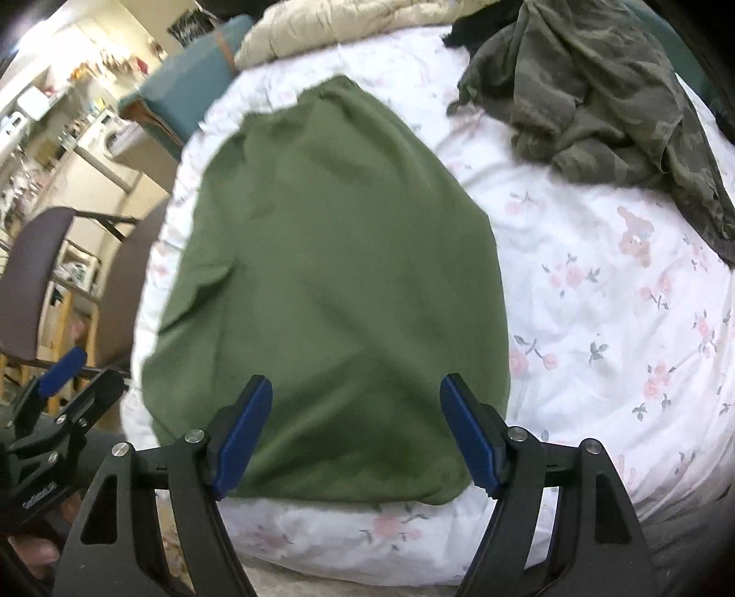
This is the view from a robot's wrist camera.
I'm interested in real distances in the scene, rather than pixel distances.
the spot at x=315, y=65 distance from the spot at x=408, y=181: 47.9 cm
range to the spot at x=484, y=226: 18.6 cm
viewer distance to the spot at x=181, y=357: 20.0 cm
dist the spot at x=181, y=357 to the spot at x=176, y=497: 18.7 cm
